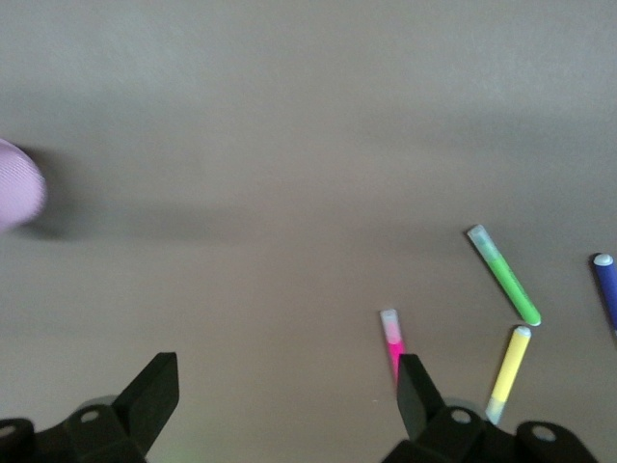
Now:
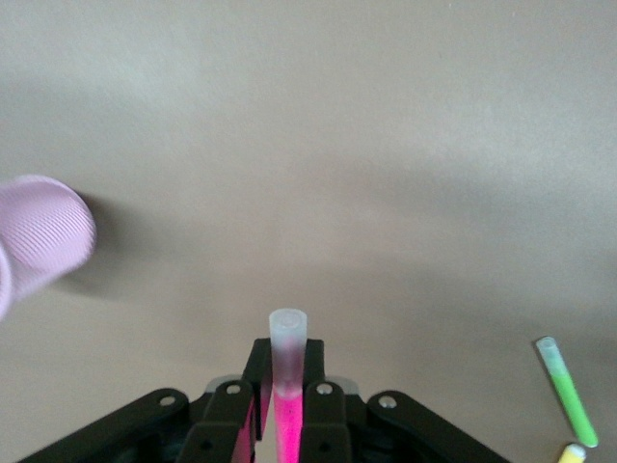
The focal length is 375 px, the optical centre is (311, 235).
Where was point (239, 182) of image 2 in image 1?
[156, 115]
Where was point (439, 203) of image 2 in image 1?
[345, 106]
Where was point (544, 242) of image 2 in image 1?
[456, 130]
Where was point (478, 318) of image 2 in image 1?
[406, 215]
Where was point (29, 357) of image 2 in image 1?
[19, 301]
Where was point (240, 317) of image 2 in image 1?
[187, 242]
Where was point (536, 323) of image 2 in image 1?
[464, 213]
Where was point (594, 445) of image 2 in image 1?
[537, 323]
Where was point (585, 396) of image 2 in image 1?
[525, 279]
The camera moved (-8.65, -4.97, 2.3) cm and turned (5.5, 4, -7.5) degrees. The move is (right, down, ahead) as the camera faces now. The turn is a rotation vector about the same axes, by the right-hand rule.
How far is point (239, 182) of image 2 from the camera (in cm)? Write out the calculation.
In image 1: (156, 115)
Lens distortion: small
Without the rotation = (156, 115) rotated by (-5.5, -4, 7.5) degrees = (144, 130)
Shift in x = 144 - 239 = -95 px
Pixels from centre = 144 - 311 = -167 px
Depth = (focal length * move right - pixels from centre * move ahead) / shift = (375 * (-8.65) - (-167) * 2.3) / (-95) = (-3243.75 - (-384.1)) / (-95) = -2859.65 / (-95) = 30.1 cm
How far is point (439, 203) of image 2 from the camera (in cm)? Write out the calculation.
In image 1: (345, 106)
Lens distortion: small
Without the rotation = (345, 106) rotated by (-5.5, -4, 7.5) degrees = (332, 149)
Shift in x = 332 - 439 = -107 px
Pixels from centre = 332 - 311 = 21 px
Depth = (focal length * move right - pixels from centre * move ahead) / shift = (375 * (-8.65) - 21 * 2.3) / (-107) = (-3243.75 - 48.3) / (-107) = -3292.05 / (-107) = 30.8 cm
